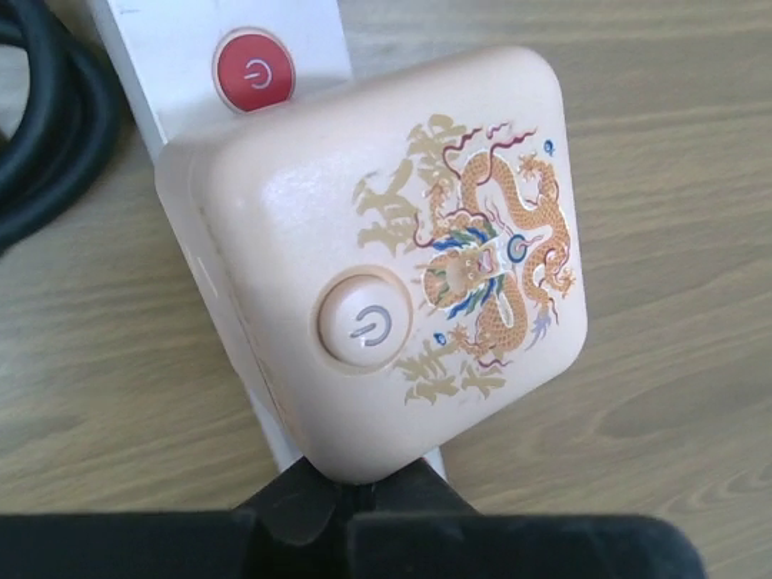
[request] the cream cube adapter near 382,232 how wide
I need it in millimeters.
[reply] ~59 mm
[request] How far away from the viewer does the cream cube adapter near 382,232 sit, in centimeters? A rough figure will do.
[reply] ~8 cm
